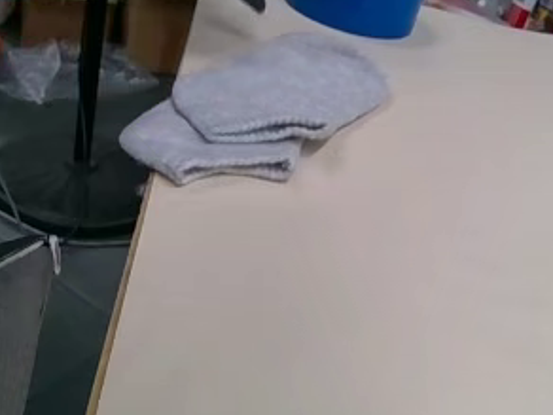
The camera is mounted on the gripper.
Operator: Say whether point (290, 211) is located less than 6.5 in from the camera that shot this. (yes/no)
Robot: No
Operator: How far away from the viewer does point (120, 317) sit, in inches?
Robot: 10.4
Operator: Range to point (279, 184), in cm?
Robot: 35.7
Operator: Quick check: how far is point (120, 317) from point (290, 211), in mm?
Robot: 104
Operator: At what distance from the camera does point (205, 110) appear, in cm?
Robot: 39.7
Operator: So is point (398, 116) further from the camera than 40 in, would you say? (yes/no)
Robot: No
